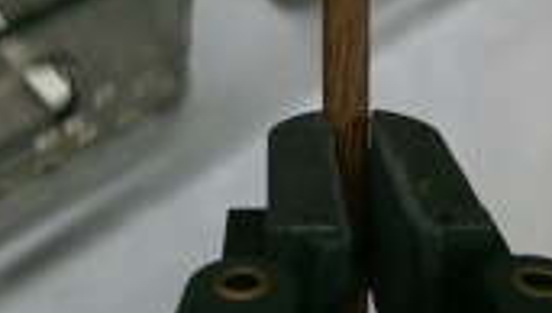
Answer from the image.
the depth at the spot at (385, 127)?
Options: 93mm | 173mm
93mm
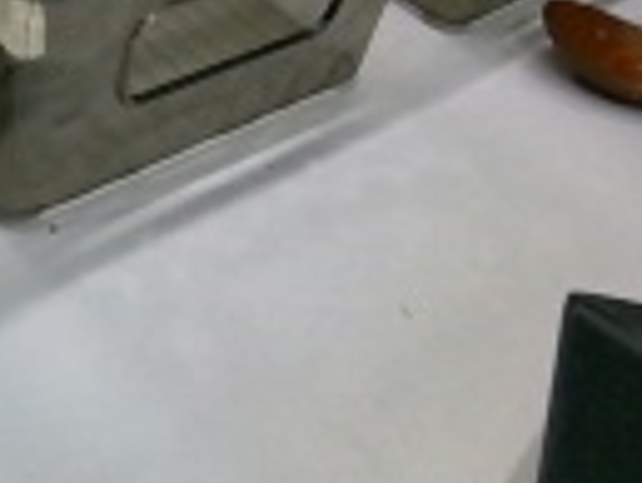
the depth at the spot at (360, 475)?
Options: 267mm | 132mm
267mm
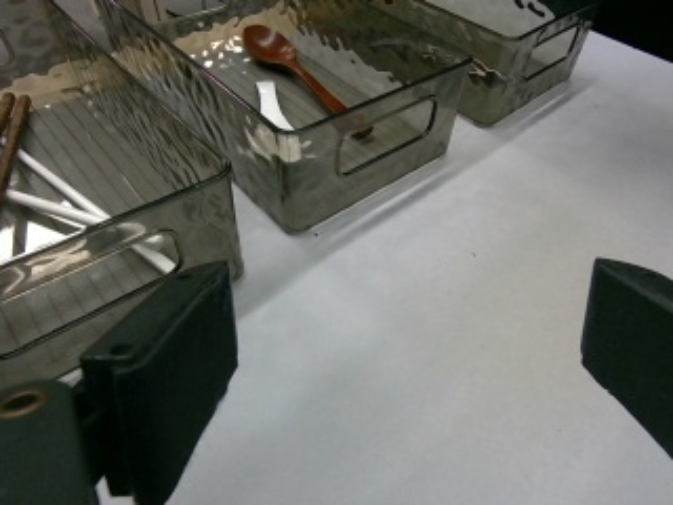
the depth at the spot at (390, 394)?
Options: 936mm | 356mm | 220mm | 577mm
220mm
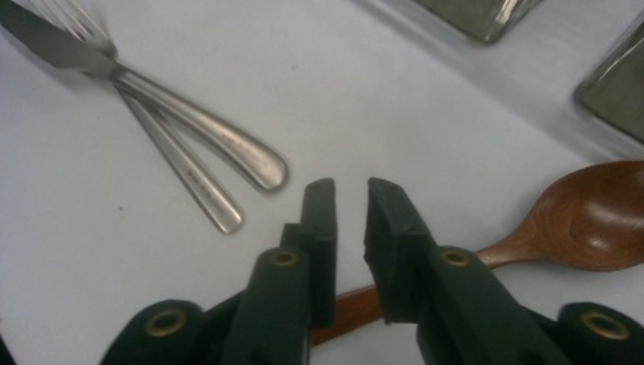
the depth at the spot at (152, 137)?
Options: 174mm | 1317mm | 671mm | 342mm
174mm
